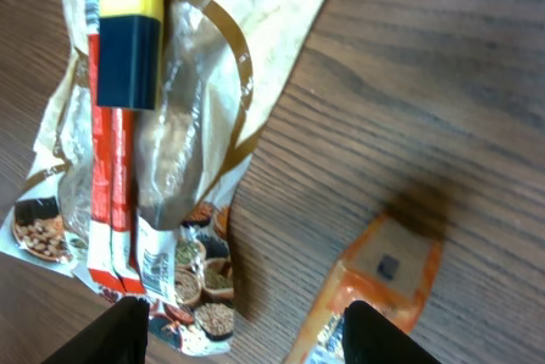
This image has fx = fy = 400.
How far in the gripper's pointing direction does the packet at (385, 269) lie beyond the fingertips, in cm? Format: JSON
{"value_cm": 1.9}
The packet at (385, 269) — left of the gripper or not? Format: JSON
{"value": false}
